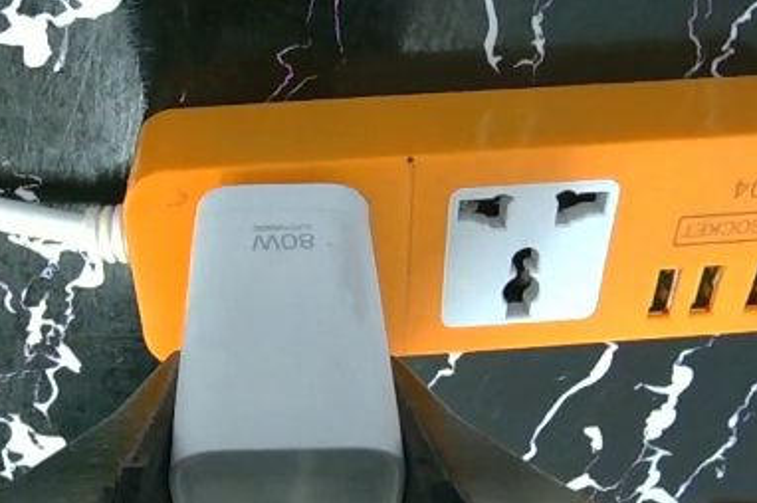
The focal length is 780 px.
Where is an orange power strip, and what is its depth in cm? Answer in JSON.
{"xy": [670, 206], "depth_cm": 15.3}
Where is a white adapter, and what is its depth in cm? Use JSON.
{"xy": [288, 458], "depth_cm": 10.2}
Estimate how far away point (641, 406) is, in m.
0.228
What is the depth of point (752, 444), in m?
0.239
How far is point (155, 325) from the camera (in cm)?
16.4
